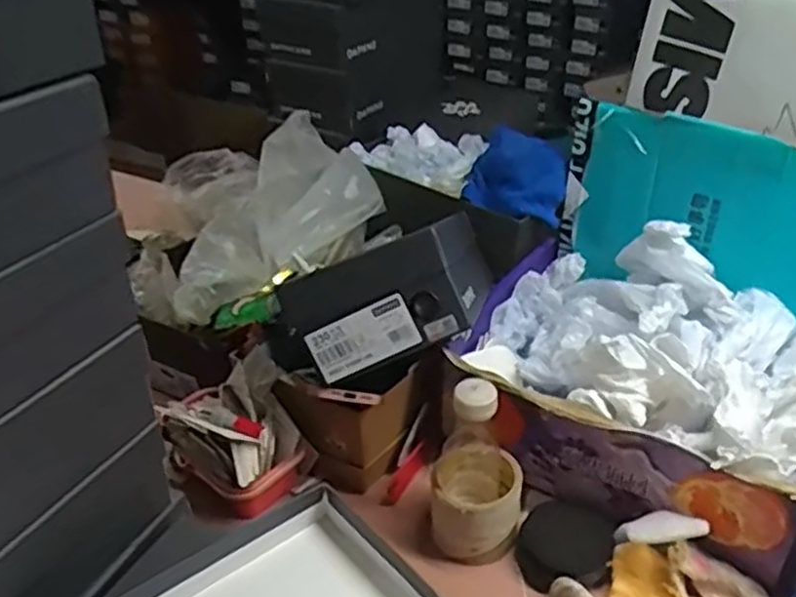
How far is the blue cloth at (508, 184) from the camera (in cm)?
98.9
